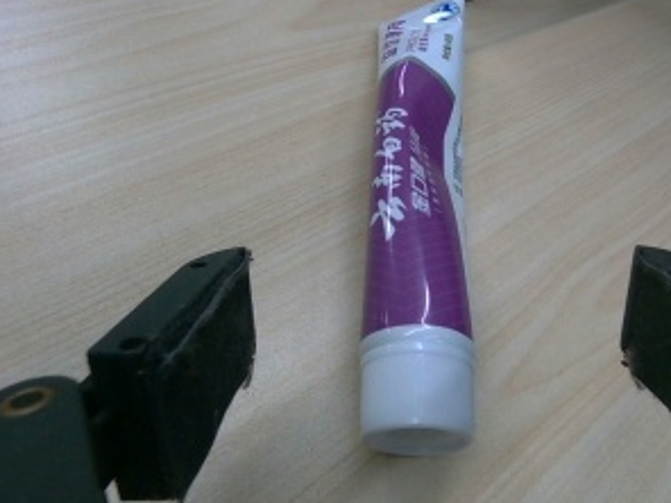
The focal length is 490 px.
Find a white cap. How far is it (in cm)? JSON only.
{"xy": [415, 356], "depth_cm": 11.5}
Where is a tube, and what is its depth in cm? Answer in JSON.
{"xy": [415, 322], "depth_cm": 11.9}
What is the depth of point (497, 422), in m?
0.14
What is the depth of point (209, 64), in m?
0.20
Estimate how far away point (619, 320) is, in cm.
16.7
